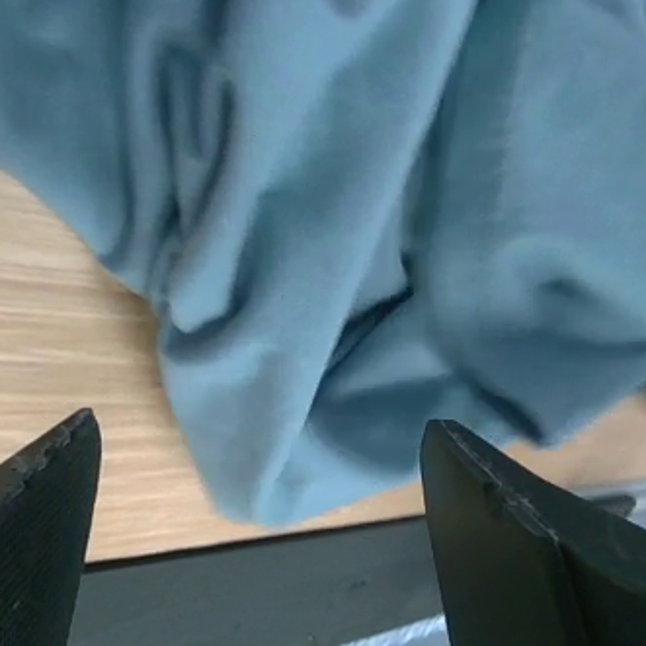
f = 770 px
1. If the camera were level and pointing due north, would the black strip at (170,623) be toward the west or east?
west
2. If the image is split into two equal columns numbered 0 and 1 from the left, which holds the black strip at (170,623), column 1 or column 0?
column 0
